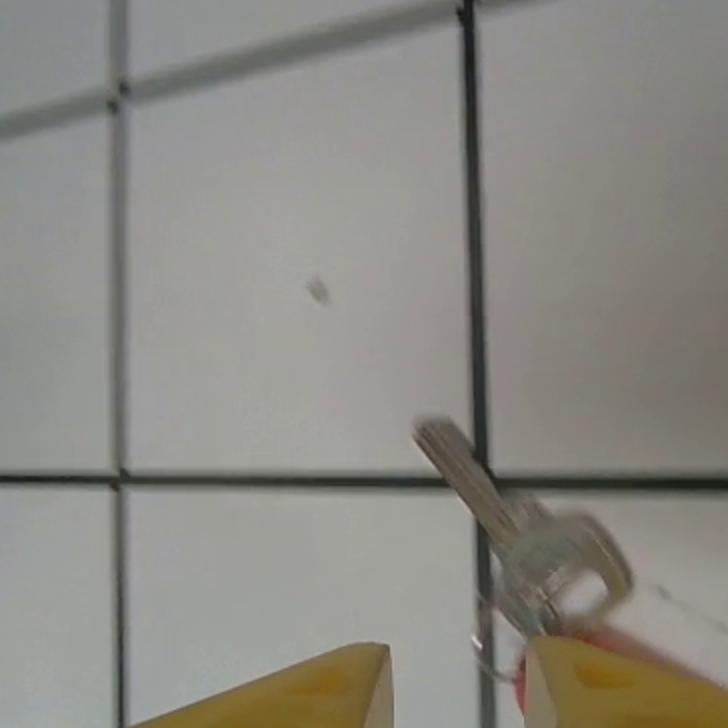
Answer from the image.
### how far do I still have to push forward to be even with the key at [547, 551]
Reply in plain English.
5.6 cm in the pointing direction.

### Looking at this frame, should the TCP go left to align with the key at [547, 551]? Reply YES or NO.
NO

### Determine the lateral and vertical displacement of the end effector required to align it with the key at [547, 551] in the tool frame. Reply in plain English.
It's 1.8 cm to the right and 2.4 cm down.

